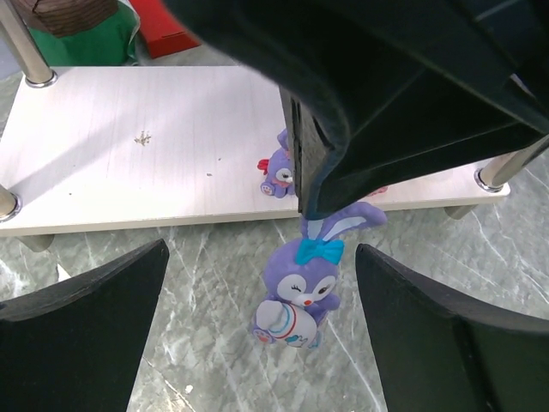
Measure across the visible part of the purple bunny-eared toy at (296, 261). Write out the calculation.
Actual span ≈ 3.2 cm
Opposite edges: (275, 250), (335, 283)
Span in pixels = √((335 - 275)² + (283 - 250)²) = 68 px
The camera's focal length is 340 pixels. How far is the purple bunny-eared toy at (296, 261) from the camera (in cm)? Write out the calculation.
Depth = focal length × actual span / span in pixels = 340 × 3.2 / 68 = 16.0 cm
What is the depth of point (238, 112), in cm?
36.0
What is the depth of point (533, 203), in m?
0.421
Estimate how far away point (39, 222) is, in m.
0.278
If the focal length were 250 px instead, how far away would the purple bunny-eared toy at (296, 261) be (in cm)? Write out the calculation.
Depth = focal length × actual span / span in pixels = 250 × 3.2 / 68 = 11.8 cm
